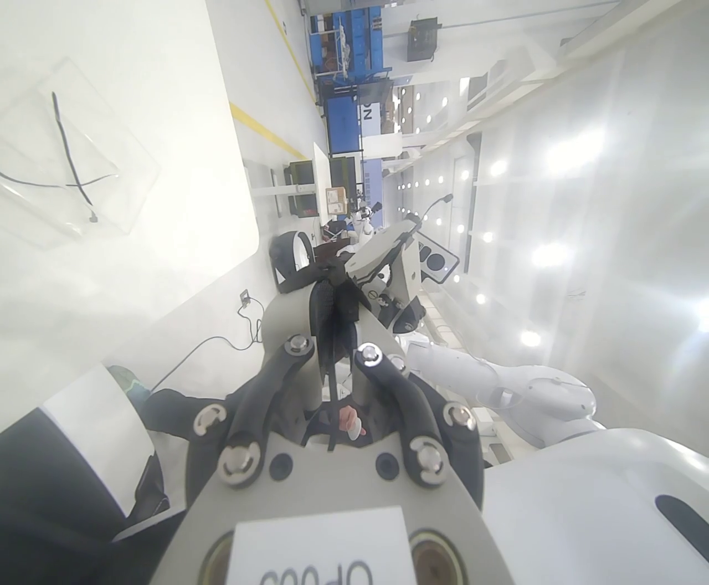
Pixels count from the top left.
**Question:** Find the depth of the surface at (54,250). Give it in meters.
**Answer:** 0.199 m

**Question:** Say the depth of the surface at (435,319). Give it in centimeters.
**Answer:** 620.8 cm

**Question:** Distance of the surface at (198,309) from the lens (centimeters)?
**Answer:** 135.3 cm

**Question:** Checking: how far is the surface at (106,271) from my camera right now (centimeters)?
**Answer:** 23.9 cm

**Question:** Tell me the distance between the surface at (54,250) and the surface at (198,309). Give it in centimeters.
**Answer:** 128.5 cm

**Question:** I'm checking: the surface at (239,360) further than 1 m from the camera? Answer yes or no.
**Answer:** Yes

